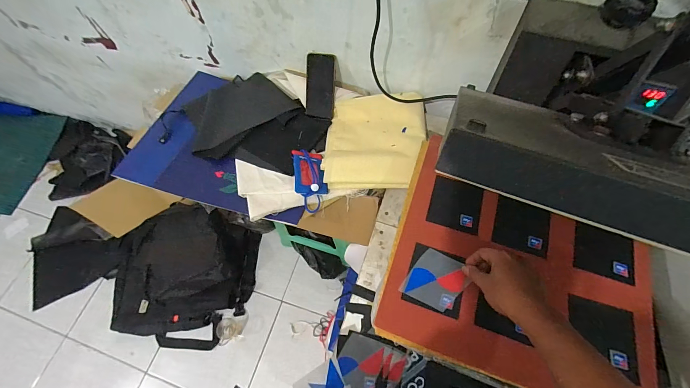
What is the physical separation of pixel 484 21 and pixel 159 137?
0.831m

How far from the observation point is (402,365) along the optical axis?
0.567 m

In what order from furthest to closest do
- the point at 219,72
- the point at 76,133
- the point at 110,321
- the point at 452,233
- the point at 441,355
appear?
the point at 76,133, the point at 110,321, the point at 219,72, the point at 452,233, the point at 441,355

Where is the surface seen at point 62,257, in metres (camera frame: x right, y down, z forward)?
(-1.225, 0.277, 1.320)

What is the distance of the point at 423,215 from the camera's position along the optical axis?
54.9 centimetres

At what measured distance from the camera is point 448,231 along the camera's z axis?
53.5 centimetres

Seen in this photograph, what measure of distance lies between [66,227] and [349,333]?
1475mm

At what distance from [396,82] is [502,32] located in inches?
10.46

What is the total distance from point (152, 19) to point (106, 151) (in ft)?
3.540

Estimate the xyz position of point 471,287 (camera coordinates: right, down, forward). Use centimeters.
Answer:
(19.8, 14.7, 47.7)

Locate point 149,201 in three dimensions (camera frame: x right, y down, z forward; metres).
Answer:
(-0.866, 0.033, 1.349)

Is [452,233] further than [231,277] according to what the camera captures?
No

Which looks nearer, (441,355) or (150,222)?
(441,355)

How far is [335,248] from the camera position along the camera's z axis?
3.872 ft

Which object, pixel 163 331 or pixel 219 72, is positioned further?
pixel 163 331

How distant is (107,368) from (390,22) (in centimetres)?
170.6

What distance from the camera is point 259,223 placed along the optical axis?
4.477 feet

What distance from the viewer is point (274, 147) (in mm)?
808

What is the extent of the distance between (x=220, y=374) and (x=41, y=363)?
2.376 feet

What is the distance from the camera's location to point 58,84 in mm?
1386

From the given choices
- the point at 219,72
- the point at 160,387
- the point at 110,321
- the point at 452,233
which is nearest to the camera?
the point at 452,233

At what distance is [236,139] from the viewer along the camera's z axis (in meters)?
0.829

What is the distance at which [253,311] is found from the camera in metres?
1.208
